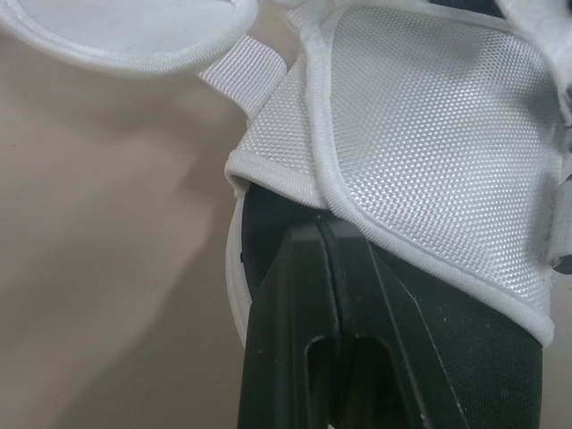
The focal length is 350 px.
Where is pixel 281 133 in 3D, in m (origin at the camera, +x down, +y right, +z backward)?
(-0.023, -0.002, -0.099)

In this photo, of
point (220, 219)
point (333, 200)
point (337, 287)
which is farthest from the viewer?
point (220, 219)

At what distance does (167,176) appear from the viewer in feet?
0.43

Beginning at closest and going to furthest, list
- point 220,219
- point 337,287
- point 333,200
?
1. point 337,287
2. point 333,200
3. point 220,219

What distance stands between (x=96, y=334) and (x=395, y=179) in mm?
92

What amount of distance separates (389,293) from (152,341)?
6.7 cm

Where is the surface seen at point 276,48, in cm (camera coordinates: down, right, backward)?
(-6.1, -0.4, -12.9)

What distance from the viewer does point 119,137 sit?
0.14 m

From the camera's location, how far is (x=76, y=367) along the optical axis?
9.0cm

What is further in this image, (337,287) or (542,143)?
(542,143)

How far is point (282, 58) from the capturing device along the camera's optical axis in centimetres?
12.1

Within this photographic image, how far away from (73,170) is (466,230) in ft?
0.43

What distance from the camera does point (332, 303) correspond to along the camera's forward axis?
6.0cm

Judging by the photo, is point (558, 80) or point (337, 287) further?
point (558, 80)

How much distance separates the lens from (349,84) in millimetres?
104

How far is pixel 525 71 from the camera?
0.375ft

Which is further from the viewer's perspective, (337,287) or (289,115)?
(289,115)

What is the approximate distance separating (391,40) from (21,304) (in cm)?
13.2

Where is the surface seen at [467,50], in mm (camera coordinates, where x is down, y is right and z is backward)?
(-53, 58, -111)

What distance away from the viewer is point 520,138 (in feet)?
0.36

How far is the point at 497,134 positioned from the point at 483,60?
25 millimetres

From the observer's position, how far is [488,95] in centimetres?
11.1

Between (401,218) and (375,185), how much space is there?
0.01 metres
